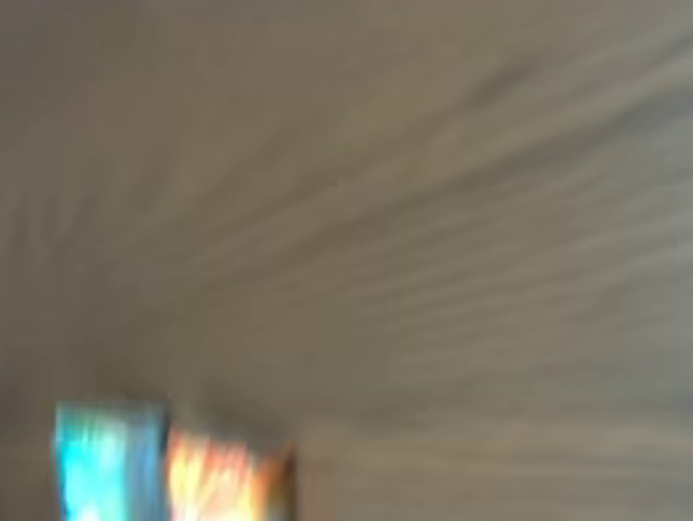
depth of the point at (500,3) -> 284 mm.
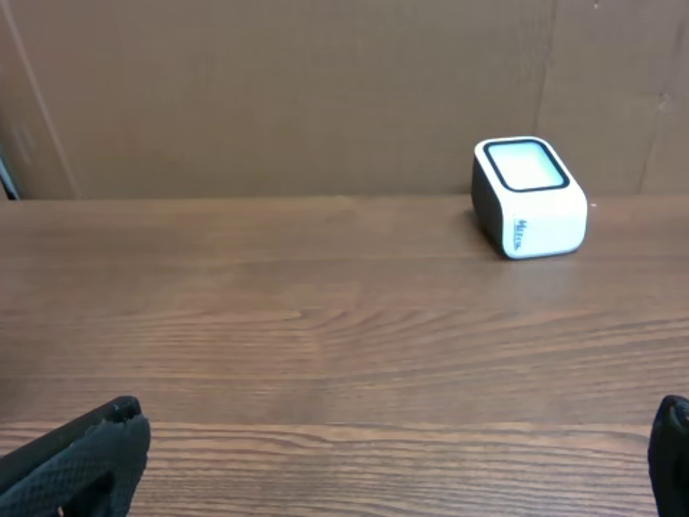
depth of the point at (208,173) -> 677 mm.
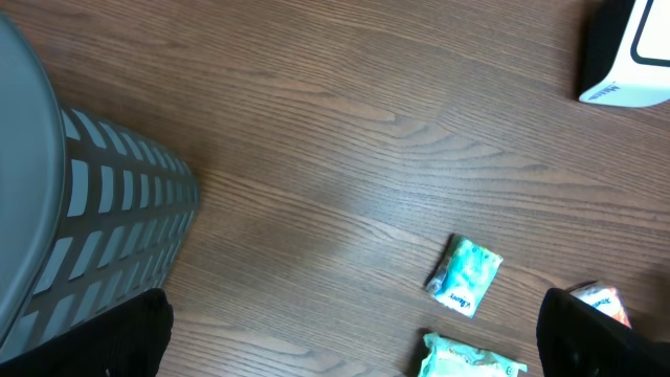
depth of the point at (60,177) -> 132 mm.
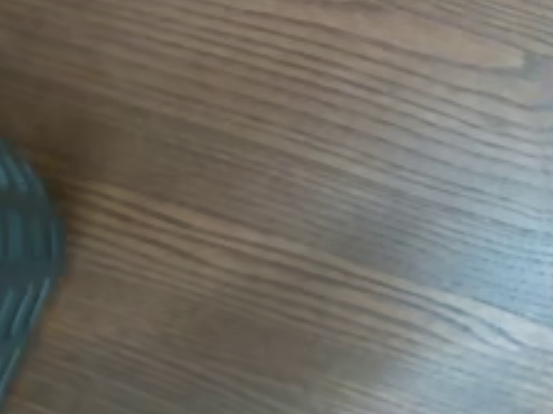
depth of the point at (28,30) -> 406 mm.
